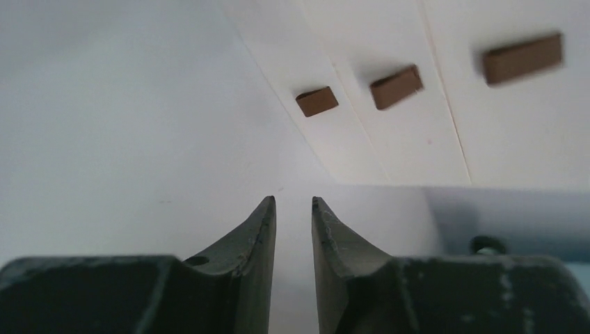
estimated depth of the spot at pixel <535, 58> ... 0.16 m
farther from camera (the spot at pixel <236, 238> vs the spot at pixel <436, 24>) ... the spot at pixel <436, 24>
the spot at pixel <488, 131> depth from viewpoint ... 0.22 m
